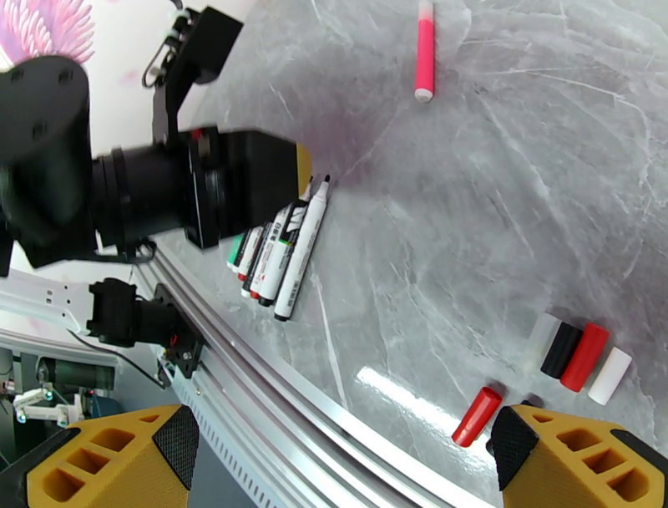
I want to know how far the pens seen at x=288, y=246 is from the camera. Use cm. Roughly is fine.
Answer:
33
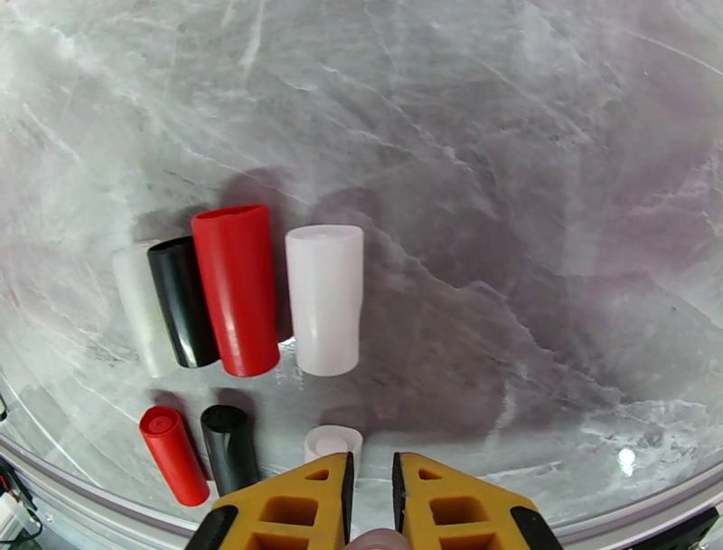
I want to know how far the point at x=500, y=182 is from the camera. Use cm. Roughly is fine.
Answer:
8
